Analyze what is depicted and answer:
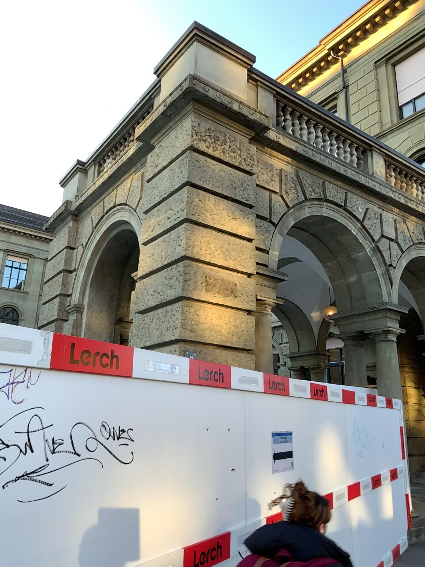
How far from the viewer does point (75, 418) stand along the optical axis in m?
2.03

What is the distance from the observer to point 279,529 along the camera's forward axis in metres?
1.87

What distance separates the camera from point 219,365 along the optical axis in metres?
3.11

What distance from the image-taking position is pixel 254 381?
3.47 m

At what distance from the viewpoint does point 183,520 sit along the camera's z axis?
257 centimetres

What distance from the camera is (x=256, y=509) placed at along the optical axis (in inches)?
129

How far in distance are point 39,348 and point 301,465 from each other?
3016mm

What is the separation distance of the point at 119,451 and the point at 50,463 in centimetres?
39

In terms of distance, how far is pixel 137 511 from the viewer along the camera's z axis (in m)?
2.25

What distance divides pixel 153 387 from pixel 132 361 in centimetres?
21

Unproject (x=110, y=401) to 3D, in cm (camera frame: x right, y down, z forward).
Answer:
(-47, 58, 222)

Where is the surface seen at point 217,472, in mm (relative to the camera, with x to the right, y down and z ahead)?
(33, 1206, 2932)

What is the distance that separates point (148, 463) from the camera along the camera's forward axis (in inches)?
93.9

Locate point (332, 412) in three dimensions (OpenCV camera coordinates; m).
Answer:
(1.23, 1.37, 4.81)

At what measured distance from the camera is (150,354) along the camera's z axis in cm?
248
